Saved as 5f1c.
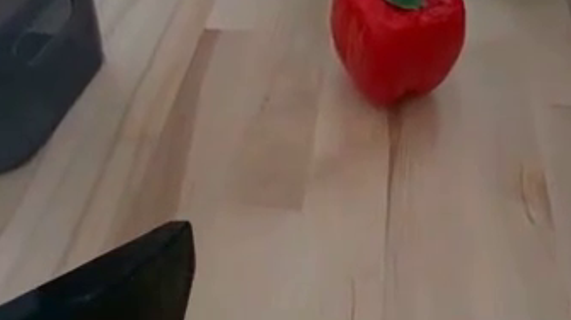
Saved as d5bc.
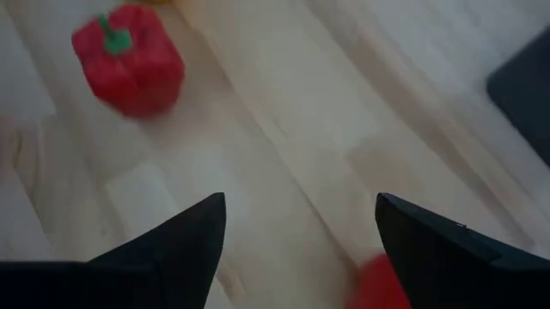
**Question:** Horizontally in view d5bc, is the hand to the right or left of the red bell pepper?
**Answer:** right

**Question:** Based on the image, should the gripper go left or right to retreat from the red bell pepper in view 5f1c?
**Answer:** left

